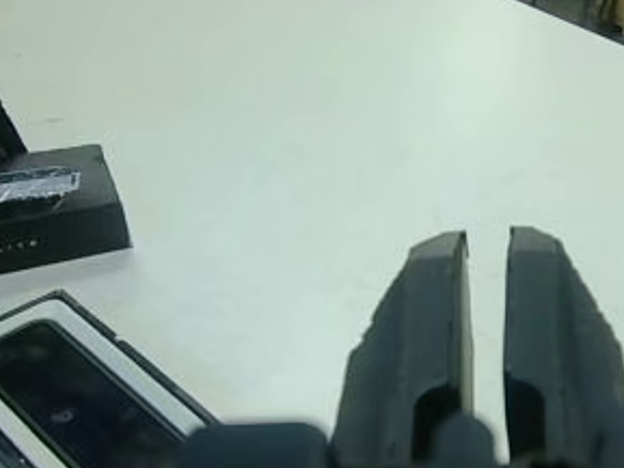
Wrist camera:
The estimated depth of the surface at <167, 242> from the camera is 336 millimetres.
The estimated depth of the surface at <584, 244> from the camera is 339 millimetres.
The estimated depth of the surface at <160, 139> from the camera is 410 millimetres.
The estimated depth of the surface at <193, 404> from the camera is 232 millimetres.
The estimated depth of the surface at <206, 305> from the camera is 303 millimetres.
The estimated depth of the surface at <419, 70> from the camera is 511 millimetres.
